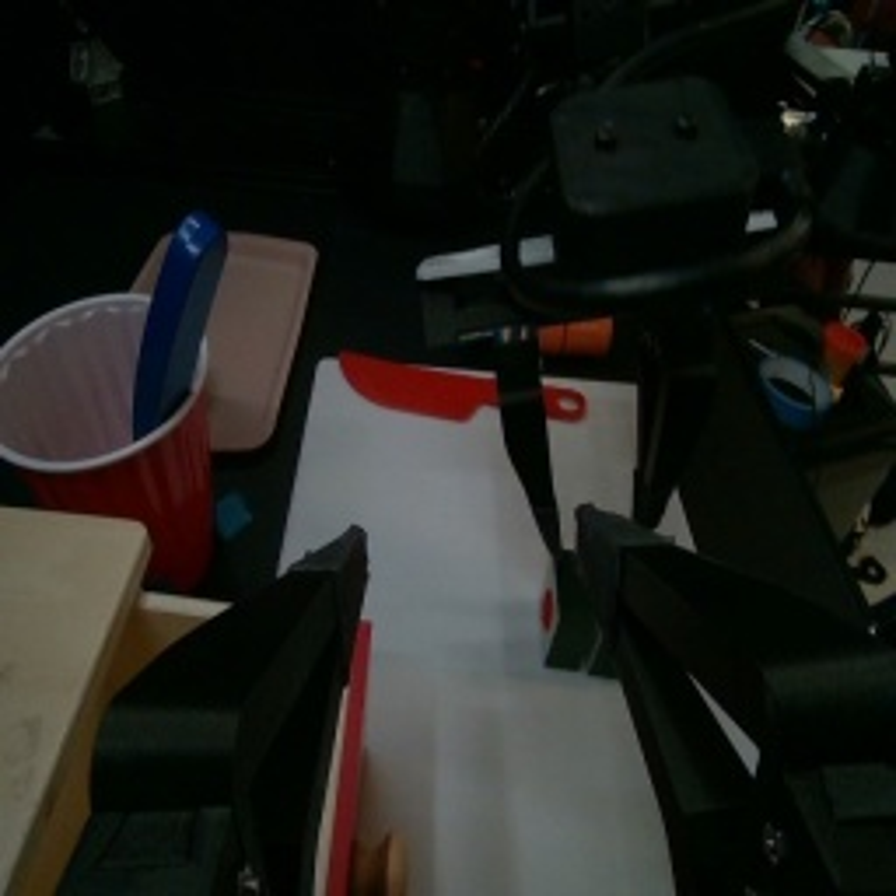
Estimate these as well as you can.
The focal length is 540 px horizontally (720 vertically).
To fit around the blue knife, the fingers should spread 0.02 m.
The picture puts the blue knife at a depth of 0.20 m.
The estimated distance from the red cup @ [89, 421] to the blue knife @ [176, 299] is 0.13 m.
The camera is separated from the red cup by 0.29 m.
